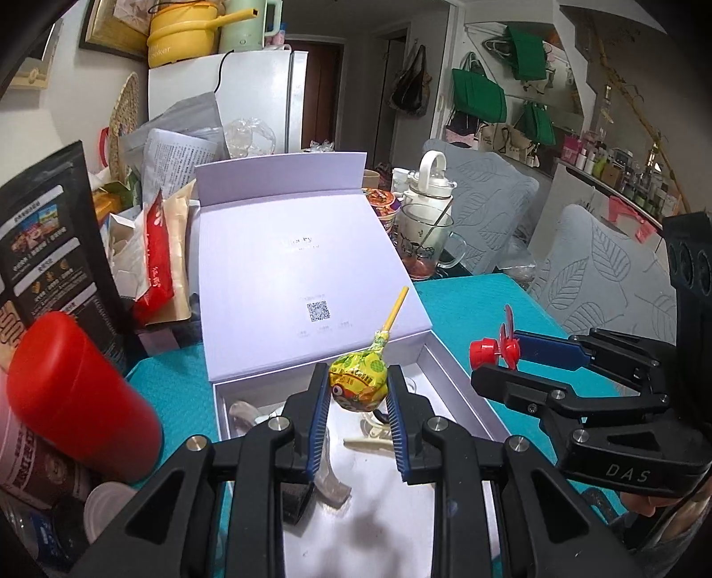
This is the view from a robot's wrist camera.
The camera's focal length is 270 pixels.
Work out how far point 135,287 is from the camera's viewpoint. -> 22.5 centimeters
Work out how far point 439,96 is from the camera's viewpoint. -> 138.1 centimeters
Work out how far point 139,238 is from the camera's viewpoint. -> 23.2 centimeters
